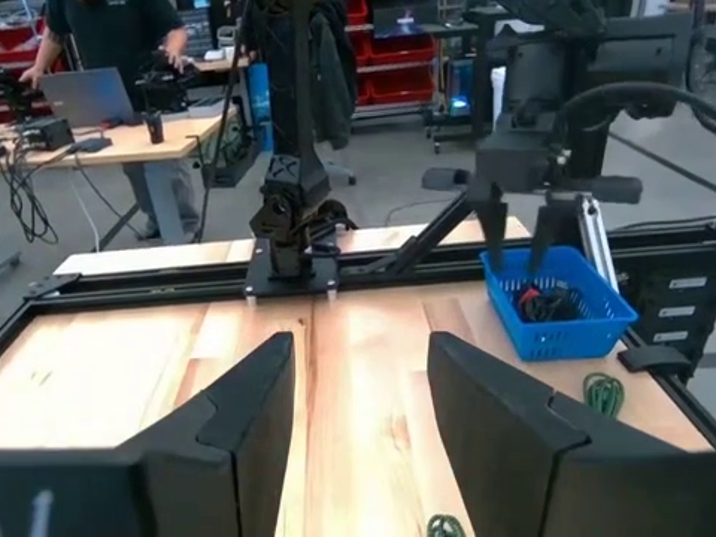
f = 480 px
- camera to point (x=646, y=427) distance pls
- 43.4 cm
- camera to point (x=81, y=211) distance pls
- 306.9 cm
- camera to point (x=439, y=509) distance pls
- 37.3 cm
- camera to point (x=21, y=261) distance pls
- 268.9 cm
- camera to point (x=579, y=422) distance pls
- 6.8 cm
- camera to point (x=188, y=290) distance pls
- 64.7 cm
